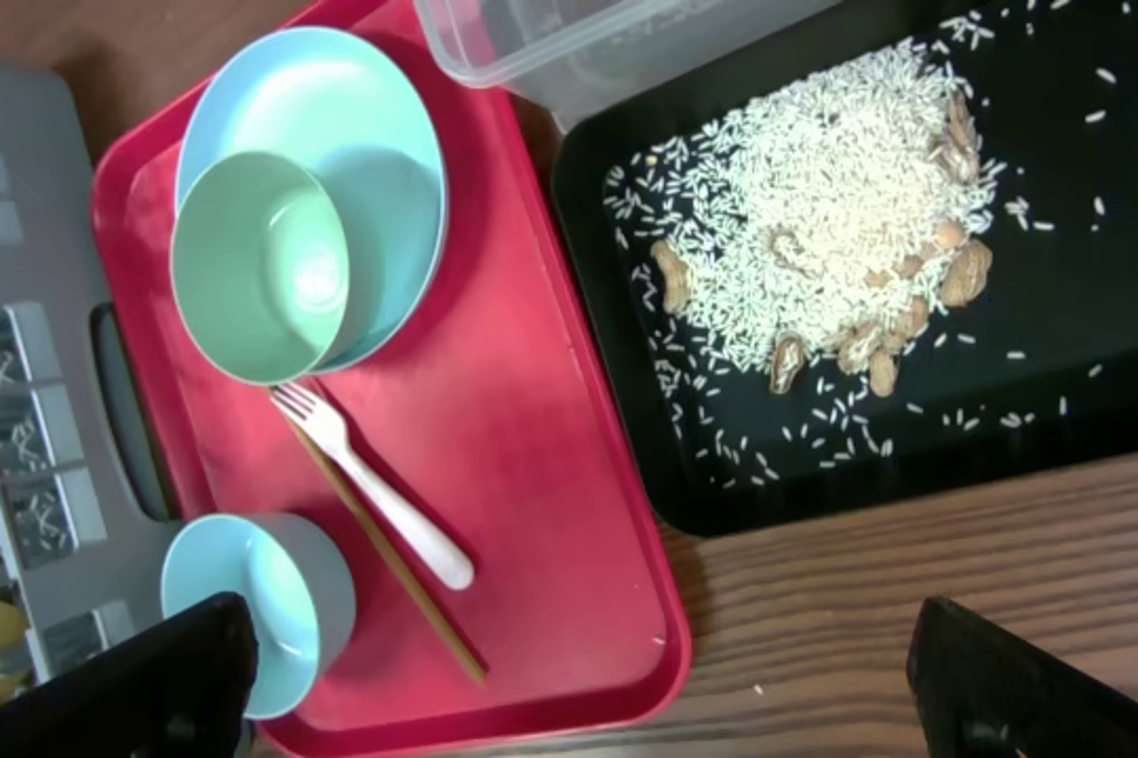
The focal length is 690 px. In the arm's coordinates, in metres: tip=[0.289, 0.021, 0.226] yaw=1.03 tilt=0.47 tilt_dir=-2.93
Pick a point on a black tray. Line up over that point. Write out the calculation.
Black tray: at (1132, 297)
Going straight down, the gripper lands at: (752, 411)
Gap right in the picture ≈ 0.143 m
Gap up in the picture ≈ 0.052 m
Picture right, in the arm's axes = (cos(yaw), sin(yaw)) = (cos(1.03), sin(1.03)) = (0.515, 0.857)
Picture up, in the arm's axes = (-sin(yaw), cos(yaw)) = (-0.857, 0.515)
Move = gap right * picture right + gap up * picture up = 0.143 * (0.515, 0.857) + 0.052 * (-0.857, 0.515) = (0.029, 0.149) m
Target = tip + move = (0.289, 0.021) + (0.029, 0.149) = (0.318, 0.170) m
Distance to move = sqrt(0.029^2 + 0.149^2) = 0.152 m
Lined up before the move (within 0.02 m)? 0.152 >= 0.02, so no
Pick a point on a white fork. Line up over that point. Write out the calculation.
White fork: at (308, 411)
Going straight down, the gripper lands at: (752, 411)
Gap right in the picture ≈ -0.253 m
Gap up in the picture ≈ -0.012 m
Picture right, in the arm's axes = (cos(yaw), sin(yaw)) = (cos(1.03), sin(1.03)) = (0.515, 0.857)
Picture up, in the arm's axes = (-sin(yaw), cos(yaw)) = (-0.857, 0.515)
Move = gap right * picture right + gap up * picture up = -0.253 * (0.515, 0.857) + (-0.012) * (-0.857, 0.515) = (-0.120, -0.223) m
Target = tip + move = (0.289, 0.021) + (-0.120, -0.223) = (0.169, -0.202) m
Distance to move = sqrt((-0.120)^2 + (-0.223)^2) = 0.253 m
Lined up before the move (within 0.02 m)? 0.253 >= 0.02, so no
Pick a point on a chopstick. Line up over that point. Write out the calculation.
Chopstick: at (380, 540)
Going straight down, the gripper lands at: (752, 411)
Gap right in the picture ≈ -0.207 m
Gap up in the picture ≈ -0.085 m
Picture right, in the arm's axes = (cos(yaw), sin(yaw)) = (cos(1.03), sin(1.03)) = (0.515, 0.857)
Picture up, in the arm's axes = (-sin(yaw), cos(yaw)) = (-0.857, 0.515)
Move = gap right * picture right + gap up * picture up = -0.207 * (0.515, 0.857) + (-0.085) * (-0.857, 0.515) = (-0.034, -0.221) m
Target = tip + move = (0.289, 0.021) + (-0.034, -0.221) = (0.255, -0.200) m
Distance to move = sqrt((-0.034)^2 + (-0.221)^2) = 0.224 m
Lined up before the move (within 0.02 m)? 0.224 >= 0.02, so no
